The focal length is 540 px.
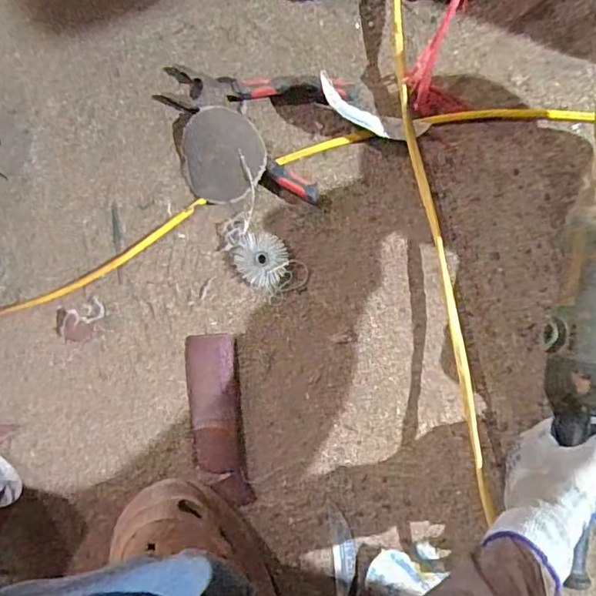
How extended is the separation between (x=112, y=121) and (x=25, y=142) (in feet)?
0.293

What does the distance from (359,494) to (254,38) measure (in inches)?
17.43

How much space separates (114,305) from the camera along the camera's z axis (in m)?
0.522

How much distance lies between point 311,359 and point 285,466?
0.340 ft

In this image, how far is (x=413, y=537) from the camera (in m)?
0.508

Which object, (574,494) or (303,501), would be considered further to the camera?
(303,501)

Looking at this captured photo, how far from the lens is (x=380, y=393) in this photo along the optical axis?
0.506m

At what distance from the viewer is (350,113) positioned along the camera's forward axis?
48.4cm

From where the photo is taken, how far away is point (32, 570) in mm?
509

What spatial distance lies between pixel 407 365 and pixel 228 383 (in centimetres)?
17.0

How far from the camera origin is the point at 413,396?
0.505 m

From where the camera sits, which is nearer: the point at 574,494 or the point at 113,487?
the point at 574,494

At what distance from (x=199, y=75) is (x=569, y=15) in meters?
0.347

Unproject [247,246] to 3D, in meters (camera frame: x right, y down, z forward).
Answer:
(-0.047, -0.048, 0.502)

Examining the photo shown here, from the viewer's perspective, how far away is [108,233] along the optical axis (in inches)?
20.69

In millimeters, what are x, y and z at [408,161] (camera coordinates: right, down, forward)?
(103, -127, 501)

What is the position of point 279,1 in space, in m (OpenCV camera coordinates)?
(-0.018, -0.280, 0.509)

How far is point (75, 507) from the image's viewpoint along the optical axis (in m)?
0.517

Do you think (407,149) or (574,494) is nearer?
(574,494)

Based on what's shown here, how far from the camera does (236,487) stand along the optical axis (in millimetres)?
509

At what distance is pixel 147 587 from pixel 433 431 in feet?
0.984
